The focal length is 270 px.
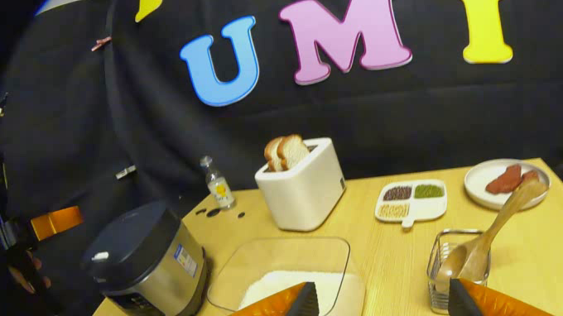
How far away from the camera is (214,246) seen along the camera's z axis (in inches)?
26.59

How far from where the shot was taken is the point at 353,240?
1.623 feet

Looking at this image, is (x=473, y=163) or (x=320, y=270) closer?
(x=320, y=270)

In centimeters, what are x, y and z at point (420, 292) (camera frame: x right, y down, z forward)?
(18.6, 22.9, 30.3)

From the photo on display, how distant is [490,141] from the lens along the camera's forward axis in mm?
617

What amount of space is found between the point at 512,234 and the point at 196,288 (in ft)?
1.932

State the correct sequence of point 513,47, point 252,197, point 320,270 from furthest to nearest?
point 252,197 → point 513,47 → point 320,270

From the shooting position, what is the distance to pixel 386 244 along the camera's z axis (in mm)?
441

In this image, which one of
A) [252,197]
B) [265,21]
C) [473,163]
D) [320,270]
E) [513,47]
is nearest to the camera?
[320,270]

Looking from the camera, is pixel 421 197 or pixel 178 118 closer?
pixel 421 197

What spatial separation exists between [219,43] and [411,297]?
0.958 m

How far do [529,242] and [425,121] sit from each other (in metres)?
0.509

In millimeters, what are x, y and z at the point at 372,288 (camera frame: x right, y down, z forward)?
(129, 236, 355)

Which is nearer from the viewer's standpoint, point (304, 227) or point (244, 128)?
point (304, 227)

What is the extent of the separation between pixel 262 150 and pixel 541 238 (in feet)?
2.772

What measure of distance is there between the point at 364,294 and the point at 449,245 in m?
0.160

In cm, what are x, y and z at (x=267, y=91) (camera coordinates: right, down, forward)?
(-5.7, -24.0, 84.0)

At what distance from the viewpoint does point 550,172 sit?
1.218ft

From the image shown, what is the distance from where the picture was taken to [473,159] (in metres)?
0.658

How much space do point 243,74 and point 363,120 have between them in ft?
1.422

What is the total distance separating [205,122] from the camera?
3.202 ft

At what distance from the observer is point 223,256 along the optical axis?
24.07 inches

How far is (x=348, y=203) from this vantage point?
25.20 inches
